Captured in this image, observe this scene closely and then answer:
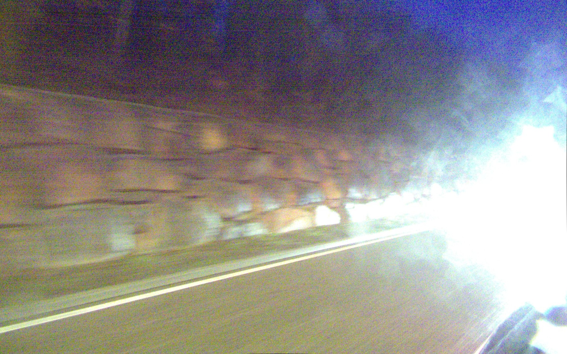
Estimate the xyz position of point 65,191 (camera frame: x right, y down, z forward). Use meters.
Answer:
(-3.12, 0.25, 4.26)

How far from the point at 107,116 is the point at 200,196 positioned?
2.03 metres

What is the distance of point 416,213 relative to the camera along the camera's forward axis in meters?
10.5

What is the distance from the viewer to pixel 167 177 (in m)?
5.29

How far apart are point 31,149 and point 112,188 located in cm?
116

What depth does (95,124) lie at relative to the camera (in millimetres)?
4647

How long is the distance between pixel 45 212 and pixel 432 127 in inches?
845

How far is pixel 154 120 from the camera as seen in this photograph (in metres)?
5.29

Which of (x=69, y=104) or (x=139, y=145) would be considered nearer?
(x=69, y=104)

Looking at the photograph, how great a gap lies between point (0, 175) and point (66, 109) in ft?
3.93

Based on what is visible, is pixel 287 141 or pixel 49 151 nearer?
pixel 49 151

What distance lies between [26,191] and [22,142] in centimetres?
69

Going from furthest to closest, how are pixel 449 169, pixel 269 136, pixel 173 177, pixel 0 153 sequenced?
pixel 449 169
pixel 269 136
pixel 173 177
pixel 0 153

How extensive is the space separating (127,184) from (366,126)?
13.5 metres

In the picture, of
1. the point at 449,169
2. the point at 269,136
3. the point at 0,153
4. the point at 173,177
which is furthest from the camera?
the point at 449,169

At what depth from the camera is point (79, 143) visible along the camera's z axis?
4500 millimetres

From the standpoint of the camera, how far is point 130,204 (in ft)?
16.2

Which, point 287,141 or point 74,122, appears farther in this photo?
point 287,141

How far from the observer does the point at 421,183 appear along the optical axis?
11394 mm

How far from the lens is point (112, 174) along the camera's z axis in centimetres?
476

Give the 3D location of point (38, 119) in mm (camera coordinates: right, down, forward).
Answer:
(-3490, -758, 4239)

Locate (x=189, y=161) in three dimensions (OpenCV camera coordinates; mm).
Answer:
(-1716, -227, 5586)

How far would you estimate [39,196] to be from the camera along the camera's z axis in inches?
165
